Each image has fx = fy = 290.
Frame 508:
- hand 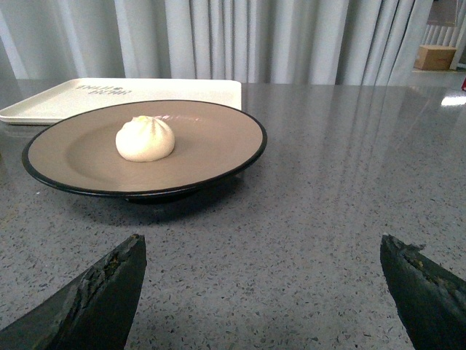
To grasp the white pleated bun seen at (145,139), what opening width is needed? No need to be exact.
6 cm.
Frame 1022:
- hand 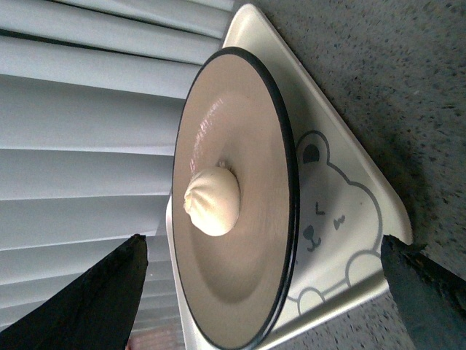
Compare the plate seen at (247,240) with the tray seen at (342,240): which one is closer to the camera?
The tray.
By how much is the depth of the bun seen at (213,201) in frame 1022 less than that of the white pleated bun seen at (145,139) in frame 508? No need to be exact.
5 cm.
